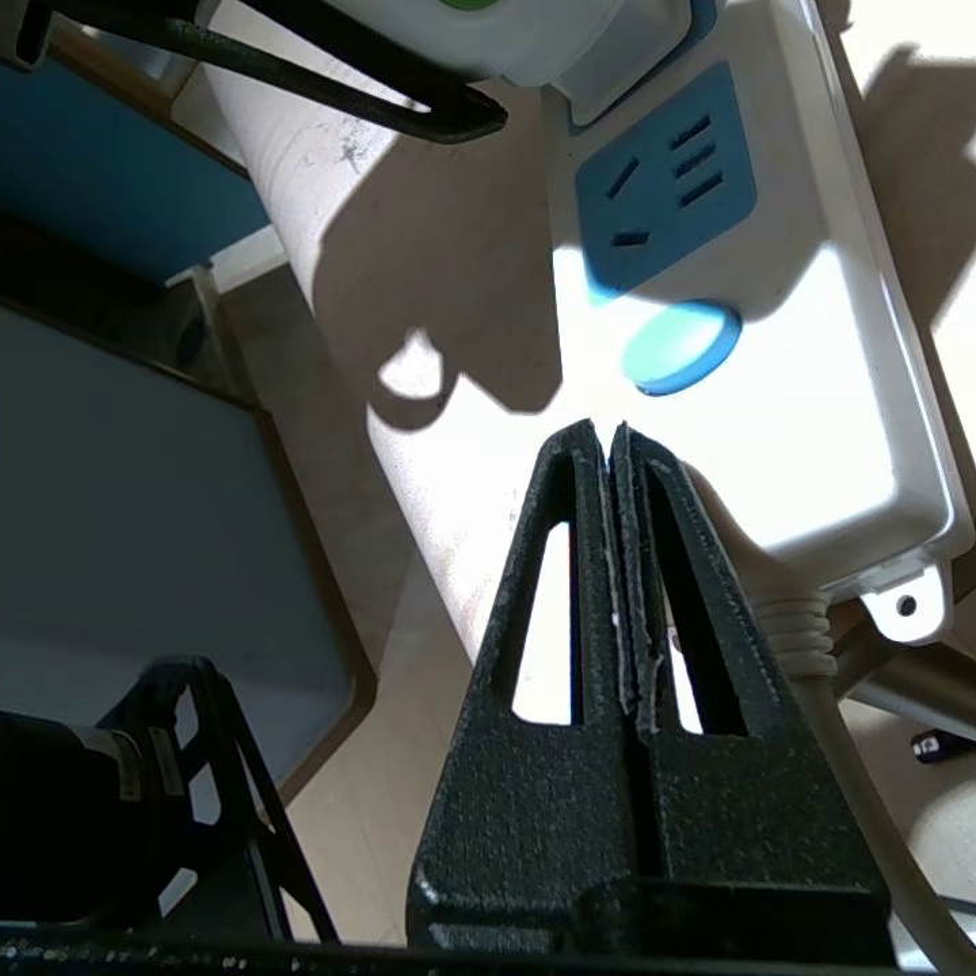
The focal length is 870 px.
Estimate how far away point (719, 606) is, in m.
0.096
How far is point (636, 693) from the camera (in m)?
0.087
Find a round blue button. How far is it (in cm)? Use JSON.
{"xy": [683, 347], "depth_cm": 13.3}
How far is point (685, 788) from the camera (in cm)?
7.7
